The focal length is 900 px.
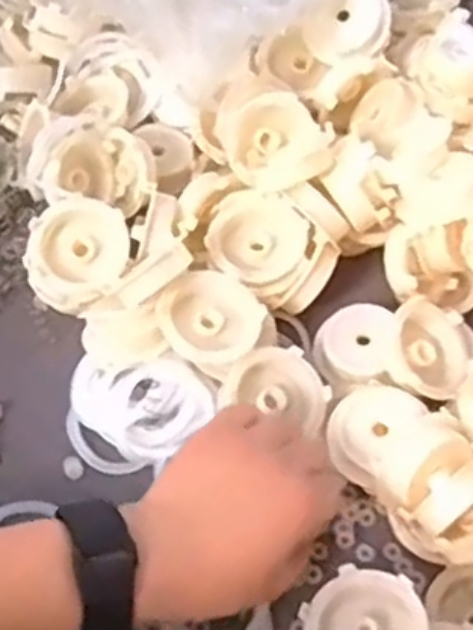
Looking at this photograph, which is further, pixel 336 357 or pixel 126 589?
pixel 336 357

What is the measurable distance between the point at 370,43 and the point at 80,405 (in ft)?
0.95

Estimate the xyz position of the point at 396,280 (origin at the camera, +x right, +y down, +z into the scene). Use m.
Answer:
(0.089, -0.019, 0.509)

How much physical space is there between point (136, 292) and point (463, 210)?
0.18m

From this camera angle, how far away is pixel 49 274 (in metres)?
0.49

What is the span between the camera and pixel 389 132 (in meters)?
0.54

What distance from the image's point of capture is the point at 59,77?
58.3cm

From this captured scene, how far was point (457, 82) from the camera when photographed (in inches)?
21.94

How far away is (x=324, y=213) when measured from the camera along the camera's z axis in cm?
50.9

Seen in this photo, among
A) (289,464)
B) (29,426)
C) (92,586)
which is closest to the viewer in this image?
(92,586)

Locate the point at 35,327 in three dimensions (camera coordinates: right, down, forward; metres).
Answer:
(-0.115, 0.007, 0.510)

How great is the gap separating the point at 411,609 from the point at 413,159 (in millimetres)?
246

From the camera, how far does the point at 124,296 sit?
46.7 cm

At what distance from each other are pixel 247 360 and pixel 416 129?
0.561 ft

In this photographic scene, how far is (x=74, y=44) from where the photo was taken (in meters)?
0.60

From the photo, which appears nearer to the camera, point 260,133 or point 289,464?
point 289,464

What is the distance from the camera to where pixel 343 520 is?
465 millimetres

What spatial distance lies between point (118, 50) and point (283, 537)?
35.4 centimetres

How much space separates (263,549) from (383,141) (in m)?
0.26

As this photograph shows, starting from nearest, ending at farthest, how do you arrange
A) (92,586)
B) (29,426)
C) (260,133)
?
1. (92,586)
2. (29,426)
3. (260,133)

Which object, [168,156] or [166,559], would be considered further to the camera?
[168,156]

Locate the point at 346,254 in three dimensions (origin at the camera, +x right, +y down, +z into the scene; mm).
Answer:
(66, -36, 552)

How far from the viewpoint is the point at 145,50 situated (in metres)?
0.59
